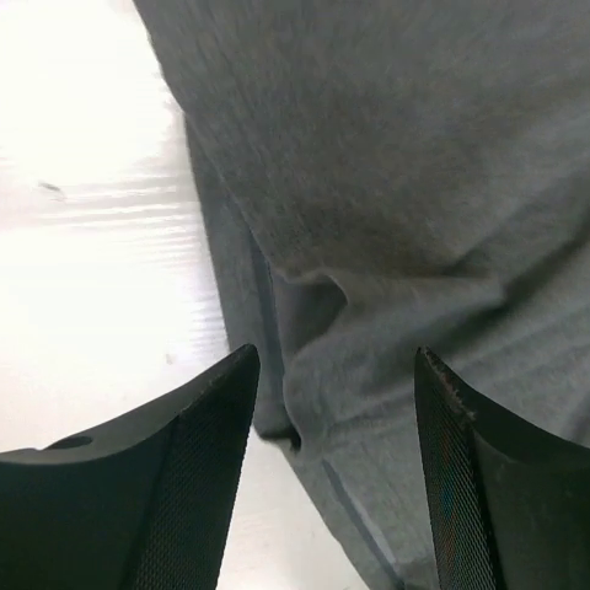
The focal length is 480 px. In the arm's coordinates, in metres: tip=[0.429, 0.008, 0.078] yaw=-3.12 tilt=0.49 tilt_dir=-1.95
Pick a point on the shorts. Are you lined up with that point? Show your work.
Shorts: at (488, 209)
Going straight down, the gripper lands at: (312, 286)
Error right in the picture ≈ 0.075 m
Error up in the picture ≈ 0.027 m
Picture right, in the arm's axes = (cos(yaw), sin(yaw)) = (cos(-3.12), sin(-3.12)) = (-1.000, -0.022)
Picture up, in the arm's axes = (-sin(yaw), cos(yaw)) = (0.022, -1.000)
Move = error right * picture right + error up * picture up = 0.075 * (-1.000, -0.022) + 0.027 * (0.022, -1.000) = (-0.074, -0.029) m
New position = tip + move = (0.429, 0.008) + (-0.074, -0.029) = (0.355, -0.021) m
Length of the move = sqrt((-0.074)^2 + (-0.029)^2) = 0.079 m
Lined up (within 0.02 m)? 0.079 >= 0.02, so no
